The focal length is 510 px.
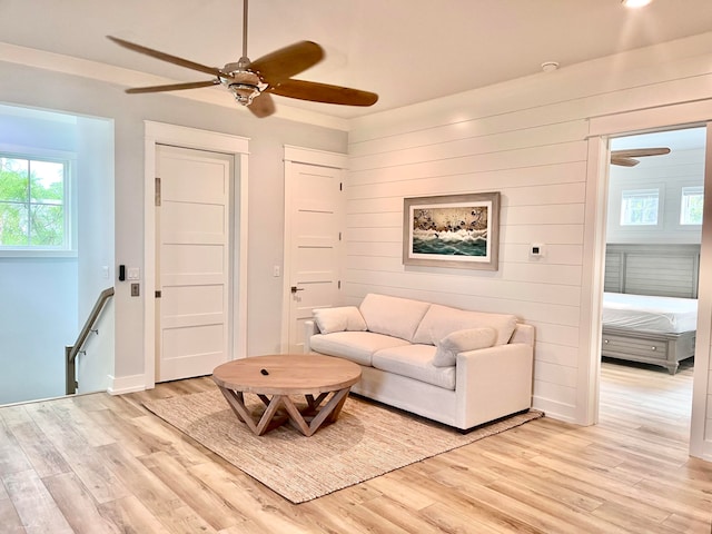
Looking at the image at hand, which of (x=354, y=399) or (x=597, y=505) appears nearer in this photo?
(x=597, y=505)

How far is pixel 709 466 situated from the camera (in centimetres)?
321

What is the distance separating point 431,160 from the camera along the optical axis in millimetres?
4992

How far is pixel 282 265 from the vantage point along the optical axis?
5387mm

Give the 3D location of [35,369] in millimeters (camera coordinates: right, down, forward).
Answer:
(-3717, 1192, 5922)

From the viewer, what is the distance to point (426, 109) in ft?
16.4

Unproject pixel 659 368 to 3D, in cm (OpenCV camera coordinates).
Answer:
(344, 116, 581)

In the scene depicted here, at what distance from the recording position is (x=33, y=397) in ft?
19.7

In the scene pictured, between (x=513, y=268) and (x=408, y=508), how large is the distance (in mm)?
2361

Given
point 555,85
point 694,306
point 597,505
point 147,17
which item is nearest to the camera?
point 597,505

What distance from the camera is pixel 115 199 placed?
4297 millimetres

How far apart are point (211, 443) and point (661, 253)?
22.7 feet

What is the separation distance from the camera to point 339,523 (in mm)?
2455

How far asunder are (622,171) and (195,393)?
7.05 meters

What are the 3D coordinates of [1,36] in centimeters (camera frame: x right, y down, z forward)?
(-246, -160, 355)

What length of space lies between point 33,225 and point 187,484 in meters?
4.55

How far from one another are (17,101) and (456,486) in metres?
4.08

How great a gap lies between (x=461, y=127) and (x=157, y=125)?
2.72m

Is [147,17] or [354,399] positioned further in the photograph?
[354,399]

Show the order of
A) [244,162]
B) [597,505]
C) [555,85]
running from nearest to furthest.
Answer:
[597,505], [555,85], [244,162]

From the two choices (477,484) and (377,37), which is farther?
(377,37)

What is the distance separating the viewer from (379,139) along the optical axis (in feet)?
18.1

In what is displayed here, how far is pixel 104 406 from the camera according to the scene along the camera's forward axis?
4066 mm
